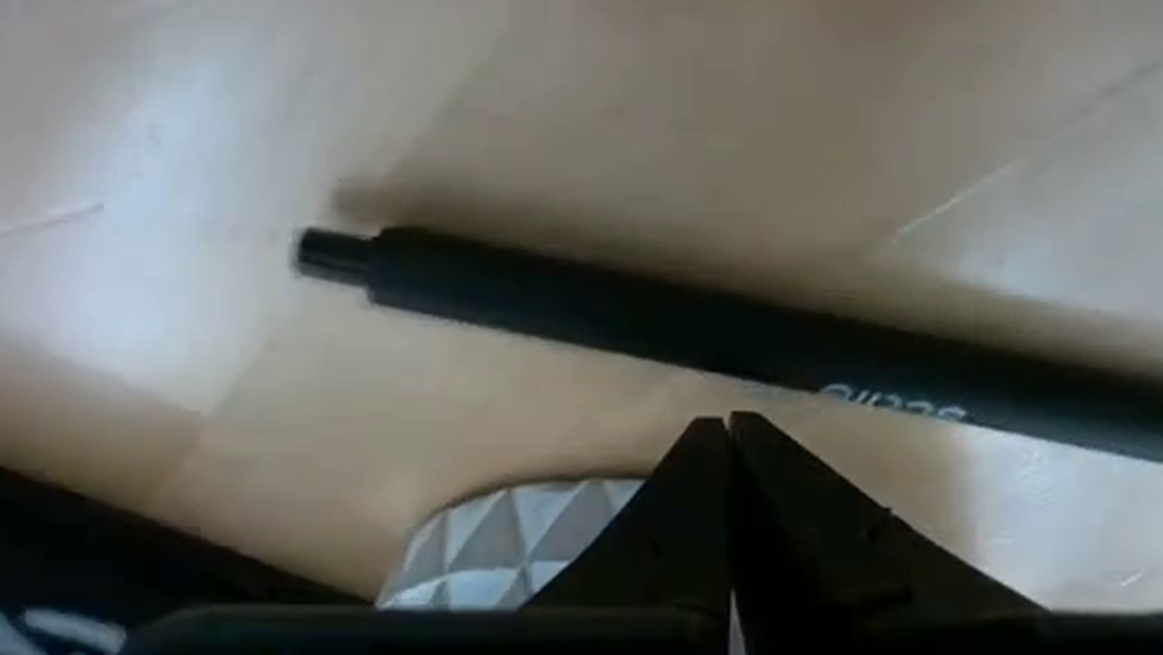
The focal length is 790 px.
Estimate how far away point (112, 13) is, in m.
0.088
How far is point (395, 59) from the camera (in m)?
0.090
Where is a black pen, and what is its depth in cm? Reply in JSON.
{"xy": [820, 356], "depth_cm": 11.0}
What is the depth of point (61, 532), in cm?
16.8
